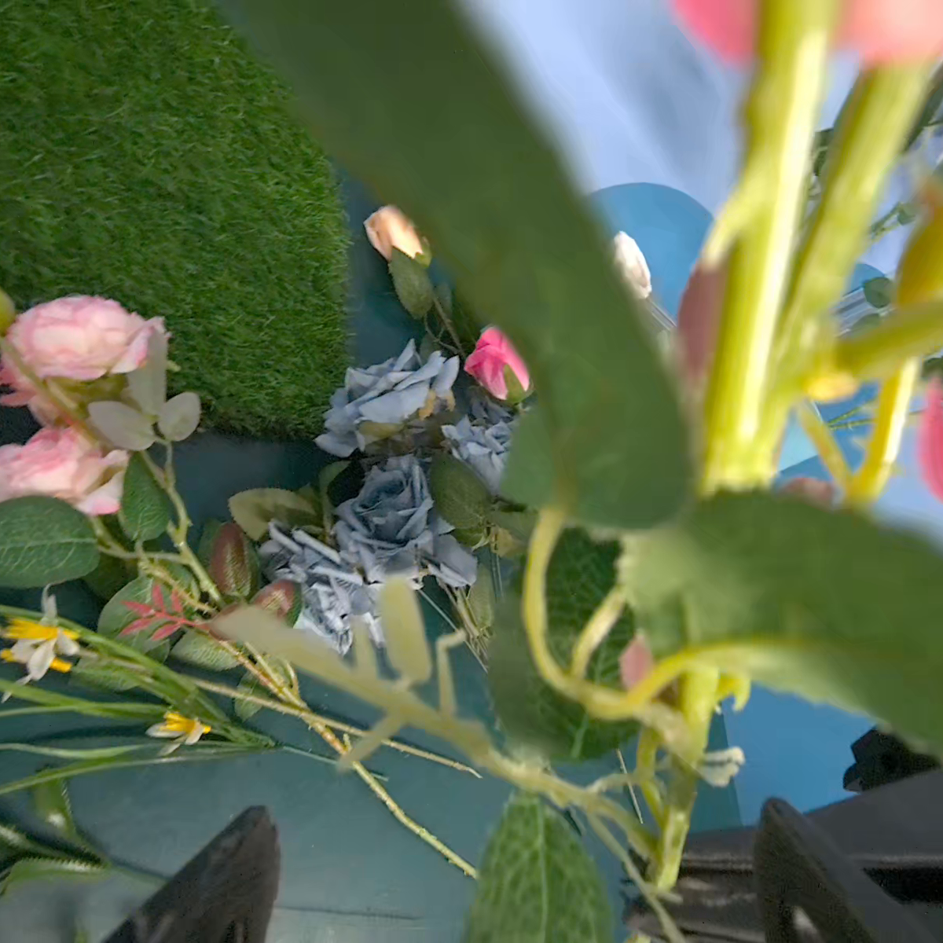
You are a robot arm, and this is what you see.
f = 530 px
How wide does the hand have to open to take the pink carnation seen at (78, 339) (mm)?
36
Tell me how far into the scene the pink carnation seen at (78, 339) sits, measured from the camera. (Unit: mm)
225
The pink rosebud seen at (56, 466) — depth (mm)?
223
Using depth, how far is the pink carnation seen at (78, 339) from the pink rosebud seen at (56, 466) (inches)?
2.0
